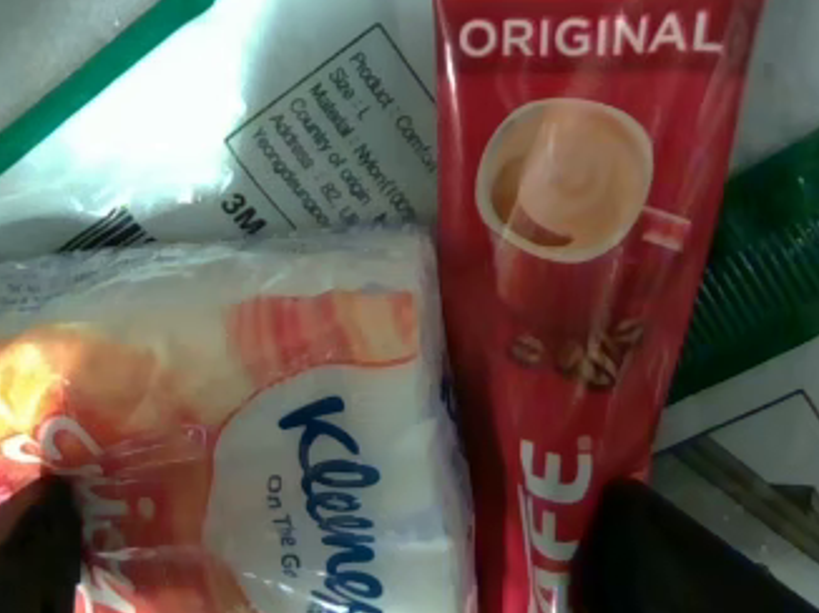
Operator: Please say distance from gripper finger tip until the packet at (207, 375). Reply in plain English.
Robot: Distance from the claw tips to the packet at (207, 375) is estimated at 27 mm.
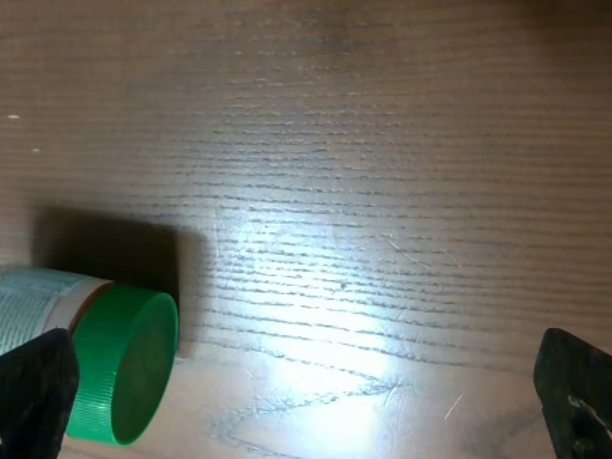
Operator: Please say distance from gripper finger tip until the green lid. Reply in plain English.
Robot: Distance from the claw tips to the green lid is estimated at 114 mm.
